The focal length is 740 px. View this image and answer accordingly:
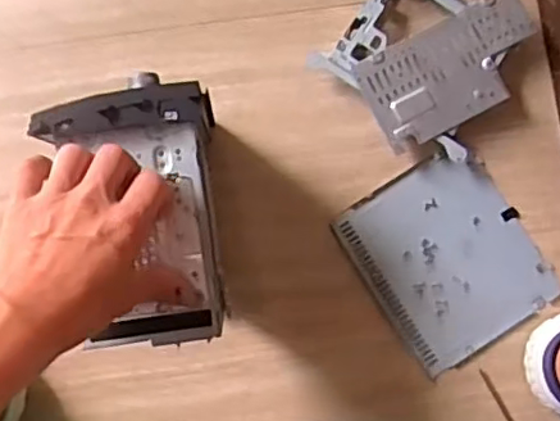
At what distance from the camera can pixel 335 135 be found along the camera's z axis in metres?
0.689

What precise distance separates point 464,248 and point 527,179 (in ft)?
0.301

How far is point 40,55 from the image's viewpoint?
27.94 inches

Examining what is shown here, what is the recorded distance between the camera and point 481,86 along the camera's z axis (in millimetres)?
660

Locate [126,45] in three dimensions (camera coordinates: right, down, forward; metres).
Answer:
(-0.147, -0.158, 0.712)

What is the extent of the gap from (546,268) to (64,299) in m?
0.451

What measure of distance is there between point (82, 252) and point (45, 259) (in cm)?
2.1

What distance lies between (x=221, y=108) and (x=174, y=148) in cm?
19.3

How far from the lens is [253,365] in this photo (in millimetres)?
689

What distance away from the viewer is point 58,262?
0.426m

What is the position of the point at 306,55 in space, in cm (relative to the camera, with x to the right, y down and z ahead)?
(2.5, -14.6, 69.7)

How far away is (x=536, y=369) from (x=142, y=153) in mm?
387

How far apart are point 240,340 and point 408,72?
0.954 feet

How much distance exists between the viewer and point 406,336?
682 mm

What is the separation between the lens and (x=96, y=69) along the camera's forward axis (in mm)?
707

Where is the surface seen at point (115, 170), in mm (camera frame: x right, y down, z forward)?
(-103, -25, 469)

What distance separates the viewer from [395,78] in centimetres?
66.7

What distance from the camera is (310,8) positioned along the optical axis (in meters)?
0.705
